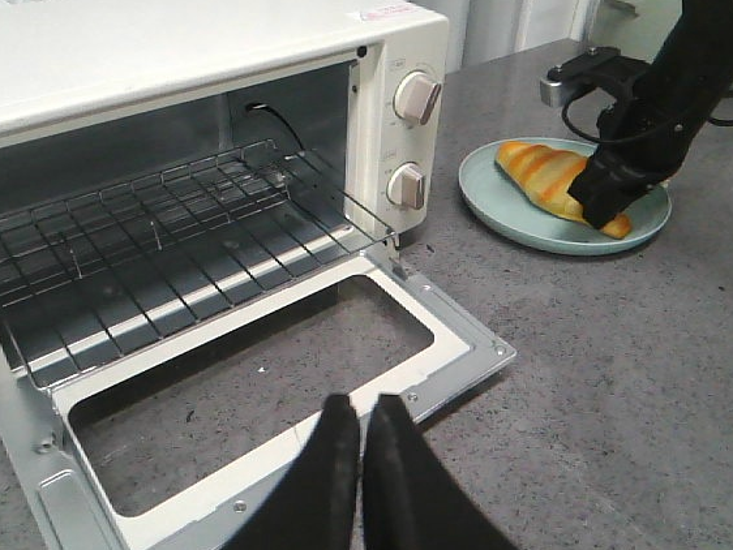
- est. distance the point at <321, 518> to the point at <214, 214> (centimeters): 48.9
- est. distance the point at <459, 365> to the point at <641, 153> (centimeters): 24.3
- est. distance the point at <313, 228> to the point at <309, 364> (centimeters): 11.9
